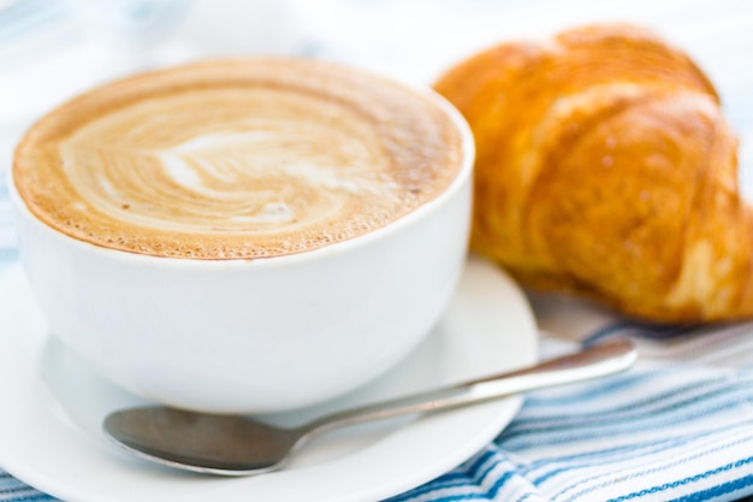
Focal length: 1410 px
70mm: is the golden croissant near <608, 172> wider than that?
yes

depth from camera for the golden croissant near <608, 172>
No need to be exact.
The camera is 381mm from the golden croissant near <608, 172>.

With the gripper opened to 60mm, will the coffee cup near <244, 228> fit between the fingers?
no

